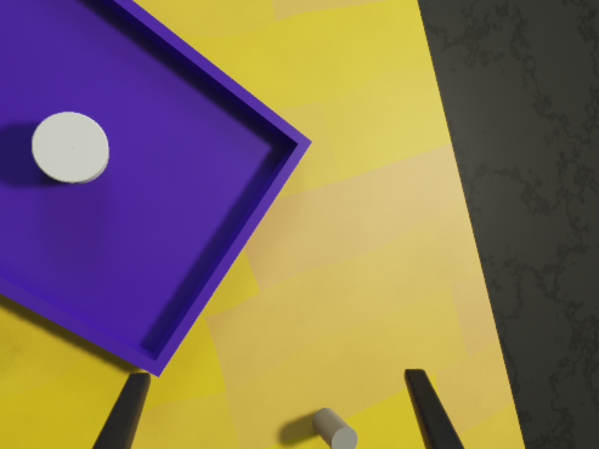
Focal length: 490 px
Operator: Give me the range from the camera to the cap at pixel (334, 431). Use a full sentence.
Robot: The cap at pixel (334, 431) has a depth from the camera of 10.5 in.
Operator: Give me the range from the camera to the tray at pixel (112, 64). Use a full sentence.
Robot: In this image, the depth of the tray at pixel (112, 64) is roughly 9.4 in.
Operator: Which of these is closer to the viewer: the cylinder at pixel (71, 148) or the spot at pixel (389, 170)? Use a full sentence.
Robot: When the cylinder at pixel (71, 148) and the spot at pixel (389, 170) are compared by distance to the camera, the closer is the cylinder at pixel (71, 148).
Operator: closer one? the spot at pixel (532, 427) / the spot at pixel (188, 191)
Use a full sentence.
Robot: Of the spot at pixel (532, 427) and the spot at pixel (188, 191), the camera is closer to the spot at pixel (188, 191).
